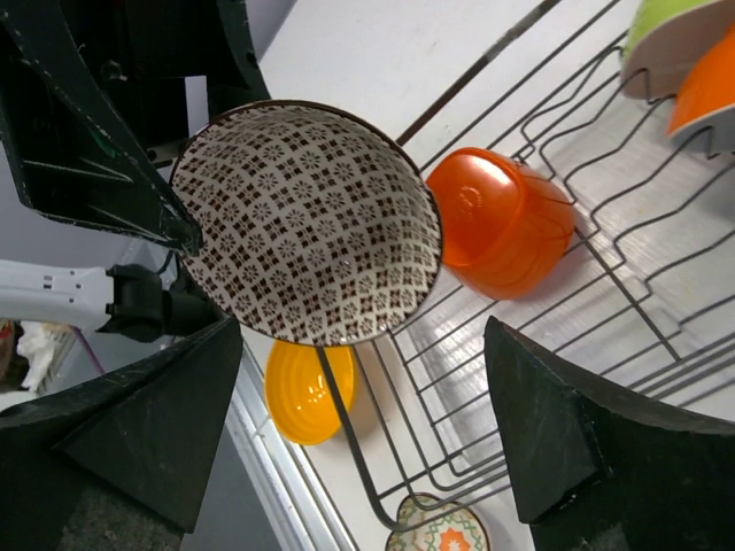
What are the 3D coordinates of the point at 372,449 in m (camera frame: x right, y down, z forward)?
(-0.004, 0.178, 0.454)

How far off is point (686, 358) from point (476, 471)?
18.7cm

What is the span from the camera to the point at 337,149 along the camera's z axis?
190 mm

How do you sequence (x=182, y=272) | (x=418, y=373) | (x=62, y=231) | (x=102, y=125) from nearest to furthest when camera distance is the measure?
(x=102, y=125) → (x=418, y=373) → (x=182, y=272) → (x=62, y=231)

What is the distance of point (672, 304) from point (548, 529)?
29.4 cm

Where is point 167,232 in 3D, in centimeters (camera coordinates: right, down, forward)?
(-8.2, -1.6, 17.7)

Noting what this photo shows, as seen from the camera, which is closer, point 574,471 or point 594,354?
point 574,471

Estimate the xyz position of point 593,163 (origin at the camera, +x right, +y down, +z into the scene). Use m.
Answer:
(0.182, -0.092, 0.376)

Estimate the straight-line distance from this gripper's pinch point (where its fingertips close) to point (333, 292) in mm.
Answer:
80

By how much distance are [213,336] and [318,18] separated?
649 mm

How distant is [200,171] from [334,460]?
38.2 cm

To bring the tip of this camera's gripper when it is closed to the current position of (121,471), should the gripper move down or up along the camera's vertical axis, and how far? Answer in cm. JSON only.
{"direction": "down", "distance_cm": 1.8}

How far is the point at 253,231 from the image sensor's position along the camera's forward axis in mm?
216

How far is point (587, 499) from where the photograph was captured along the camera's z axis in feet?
0.25

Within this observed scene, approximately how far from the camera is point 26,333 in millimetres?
1065

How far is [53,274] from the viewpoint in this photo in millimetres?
493

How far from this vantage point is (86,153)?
7.22 inches

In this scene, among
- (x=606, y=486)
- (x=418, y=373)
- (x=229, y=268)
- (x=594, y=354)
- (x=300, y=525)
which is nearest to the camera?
(x=606, y=486)

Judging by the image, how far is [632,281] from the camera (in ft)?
1.12

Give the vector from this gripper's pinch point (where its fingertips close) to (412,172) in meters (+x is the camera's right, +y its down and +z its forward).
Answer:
(0.020, -0.058, 0.027)

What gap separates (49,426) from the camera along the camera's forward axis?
0.07 metres

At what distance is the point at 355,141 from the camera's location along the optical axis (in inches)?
7.24

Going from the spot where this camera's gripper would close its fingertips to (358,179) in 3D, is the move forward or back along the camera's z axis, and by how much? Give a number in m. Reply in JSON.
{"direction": "forward", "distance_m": 0.051}

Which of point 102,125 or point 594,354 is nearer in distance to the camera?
point 102,125

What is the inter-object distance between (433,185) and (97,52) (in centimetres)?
22.5

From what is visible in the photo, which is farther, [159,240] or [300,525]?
[300,525]

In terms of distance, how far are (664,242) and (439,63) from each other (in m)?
0.30
